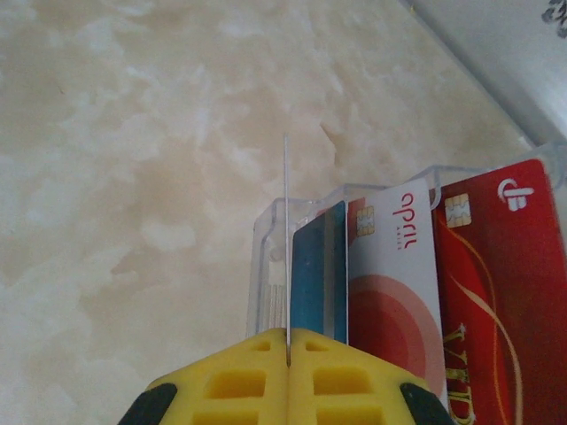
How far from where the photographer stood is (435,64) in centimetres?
23.5

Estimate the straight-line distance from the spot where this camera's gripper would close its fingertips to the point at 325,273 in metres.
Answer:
0.046

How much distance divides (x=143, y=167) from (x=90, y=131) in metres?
0.034

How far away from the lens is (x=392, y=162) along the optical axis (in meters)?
0.204

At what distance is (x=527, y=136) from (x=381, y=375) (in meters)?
0.235

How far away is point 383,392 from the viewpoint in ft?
0.199

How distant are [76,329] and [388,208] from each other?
0.142 metres

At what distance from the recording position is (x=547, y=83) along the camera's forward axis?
22.6cm

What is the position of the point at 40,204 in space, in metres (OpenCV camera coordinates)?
(-0.117, -0.005, 0.166)

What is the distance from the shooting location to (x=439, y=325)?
105 mm

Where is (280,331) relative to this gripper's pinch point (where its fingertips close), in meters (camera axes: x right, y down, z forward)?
(-0.001, -0.006, -0.006)

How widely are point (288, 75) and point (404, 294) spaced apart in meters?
0.152

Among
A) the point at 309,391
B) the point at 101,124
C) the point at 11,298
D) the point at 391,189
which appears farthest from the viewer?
the point at 101,124

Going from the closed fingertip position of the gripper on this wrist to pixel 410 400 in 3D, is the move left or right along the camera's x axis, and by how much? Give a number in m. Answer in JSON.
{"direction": "right", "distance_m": 0.021}

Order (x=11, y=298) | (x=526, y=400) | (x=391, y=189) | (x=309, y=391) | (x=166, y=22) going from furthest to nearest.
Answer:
(x=166, y=22) > (x=11, y=298) > (x=391, y=189) > (x=526, y=400) > (x=309, y=391)

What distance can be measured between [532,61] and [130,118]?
25.4cm

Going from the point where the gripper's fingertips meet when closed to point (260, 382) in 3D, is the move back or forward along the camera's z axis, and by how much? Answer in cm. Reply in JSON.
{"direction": "back", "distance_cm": 2.6}

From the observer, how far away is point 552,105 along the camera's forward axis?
0.229m

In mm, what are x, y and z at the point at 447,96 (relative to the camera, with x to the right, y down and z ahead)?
(108, -79, 227)

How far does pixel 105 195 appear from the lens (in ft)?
0.564

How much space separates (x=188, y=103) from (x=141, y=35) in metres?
0.054

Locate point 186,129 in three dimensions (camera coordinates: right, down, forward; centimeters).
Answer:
(-5.3, -4.7, 19.0)

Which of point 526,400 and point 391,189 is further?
point 391,189

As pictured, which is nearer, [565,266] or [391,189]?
[565,266]

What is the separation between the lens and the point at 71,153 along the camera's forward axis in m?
0.176

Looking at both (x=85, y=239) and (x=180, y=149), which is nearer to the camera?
(x=85, y=239)

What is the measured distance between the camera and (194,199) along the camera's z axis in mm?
178
